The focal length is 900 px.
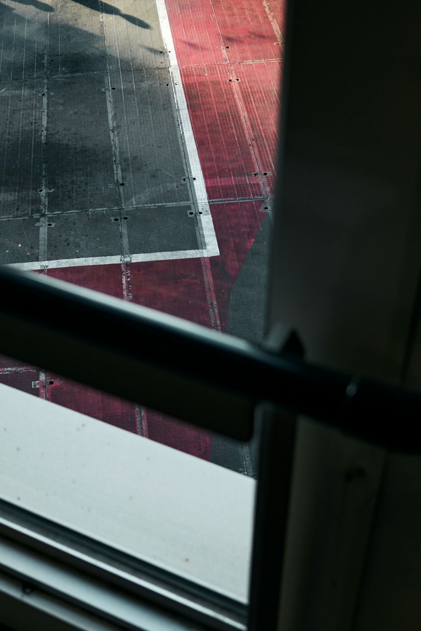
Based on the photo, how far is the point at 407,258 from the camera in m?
0.92

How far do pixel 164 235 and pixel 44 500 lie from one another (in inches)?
366

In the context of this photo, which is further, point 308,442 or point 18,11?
point 18,11

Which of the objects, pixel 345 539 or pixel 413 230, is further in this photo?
pixel 345 539

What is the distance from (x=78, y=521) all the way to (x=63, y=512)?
36mm

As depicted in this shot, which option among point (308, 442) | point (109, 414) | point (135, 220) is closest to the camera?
point (308, 442)

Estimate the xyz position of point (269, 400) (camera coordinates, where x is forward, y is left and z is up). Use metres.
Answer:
(0.84, -0.05, -0.08)

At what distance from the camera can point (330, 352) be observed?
103cm

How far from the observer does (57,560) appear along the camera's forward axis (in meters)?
1.69

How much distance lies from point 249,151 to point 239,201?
1.05m

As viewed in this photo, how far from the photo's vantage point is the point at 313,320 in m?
1.02

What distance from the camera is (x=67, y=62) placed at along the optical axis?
1341 cm

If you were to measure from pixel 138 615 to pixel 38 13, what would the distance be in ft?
46.9

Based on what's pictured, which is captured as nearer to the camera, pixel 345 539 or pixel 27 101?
pixel 345 539

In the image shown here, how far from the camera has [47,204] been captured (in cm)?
1123

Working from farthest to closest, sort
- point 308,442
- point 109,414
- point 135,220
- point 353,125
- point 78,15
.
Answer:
1. point 78,15
2. point 135,220
3. point 109,414
4. point 308,442
5. point 353,125

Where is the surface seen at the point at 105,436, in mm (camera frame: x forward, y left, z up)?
(1866, 221, -253)

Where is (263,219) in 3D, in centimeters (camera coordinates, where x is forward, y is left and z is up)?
(1127, -64, 119)

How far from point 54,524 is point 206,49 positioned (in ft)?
42.0

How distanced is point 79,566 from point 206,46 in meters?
12.9

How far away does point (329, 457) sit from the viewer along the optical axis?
1134 millimetres

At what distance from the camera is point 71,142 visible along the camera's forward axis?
39.5 ft

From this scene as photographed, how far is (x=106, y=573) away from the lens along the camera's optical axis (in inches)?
63.5
